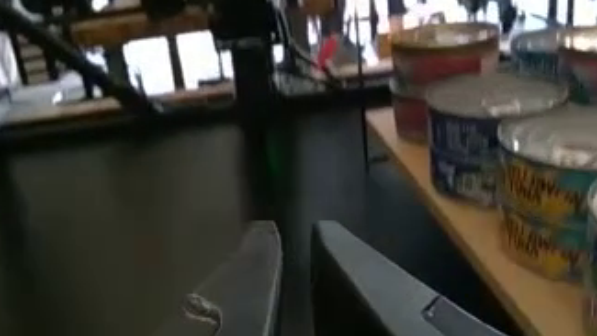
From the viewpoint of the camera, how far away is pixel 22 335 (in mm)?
388

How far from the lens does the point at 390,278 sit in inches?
3.23

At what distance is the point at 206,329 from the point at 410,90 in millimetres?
428

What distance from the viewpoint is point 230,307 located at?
72 mm

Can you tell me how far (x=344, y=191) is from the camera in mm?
531

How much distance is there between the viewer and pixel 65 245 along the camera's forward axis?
495mm

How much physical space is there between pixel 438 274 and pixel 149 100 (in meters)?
0.462

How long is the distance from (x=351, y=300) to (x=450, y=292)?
1.069 feet

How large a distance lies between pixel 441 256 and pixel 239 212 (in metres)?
0.178

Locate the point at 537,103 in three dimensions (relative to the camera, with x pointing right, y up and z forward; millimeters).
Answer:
(144, 39, 375)

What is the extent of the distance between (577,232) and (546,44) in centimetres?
24.9

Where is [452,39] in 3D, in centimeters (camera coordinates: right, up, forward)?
(11.5, 9.7, 45.8)

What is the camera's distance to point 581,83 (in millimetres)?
400

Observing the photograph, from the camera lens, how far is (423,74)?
0.462 metres

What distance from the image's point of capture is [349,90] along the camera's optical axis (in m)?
0.759

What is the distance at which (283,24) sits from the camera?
2.322 feet

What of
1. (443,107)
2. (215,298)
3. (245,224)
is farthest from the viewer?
(245,224)

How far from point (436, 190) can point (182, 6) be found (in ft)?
0.999

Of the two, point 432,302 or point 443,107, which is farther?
point 443,107

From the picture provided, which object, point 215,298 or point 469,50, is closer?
point 215,298

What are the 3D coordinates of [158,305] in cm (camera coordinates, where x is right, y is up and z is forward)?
(-9.5, -9.4, 40.4)

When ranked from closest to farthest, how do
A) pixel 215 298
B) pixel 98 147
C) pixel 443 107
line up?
pixel 215 298, pixel 443 107, pixel 98 147
